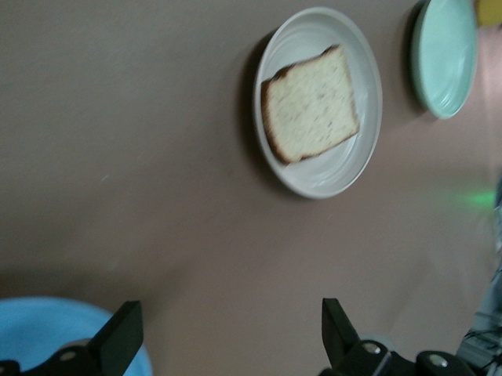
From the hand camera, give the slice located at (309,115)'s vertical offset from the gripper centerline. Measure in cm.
Up 13.1 cm
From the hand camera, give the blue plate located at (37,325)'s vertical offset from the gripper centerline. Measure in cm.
Down 3.6 cm
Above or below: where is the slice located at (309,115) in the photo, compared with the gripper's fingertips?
Above
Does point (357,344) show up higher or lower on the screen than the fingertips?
Lower
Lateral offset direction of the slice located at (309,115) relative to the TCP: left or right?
Right
